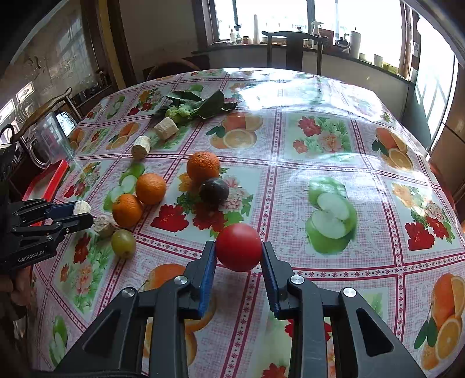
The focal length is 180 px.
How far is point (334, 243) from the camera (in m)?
0.130
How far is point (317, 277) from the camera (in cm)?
11.8
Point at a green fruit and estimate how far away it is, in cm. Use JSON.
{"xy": [318, 185], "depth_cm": 17.3}
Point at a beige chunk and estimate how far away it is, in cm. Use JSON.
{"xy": [167, 128], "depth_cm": 24.8}
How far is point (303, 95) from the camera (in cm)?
27.7
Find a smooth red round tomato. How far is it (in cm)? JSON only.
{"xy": [238, 242], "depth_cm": 10.6}
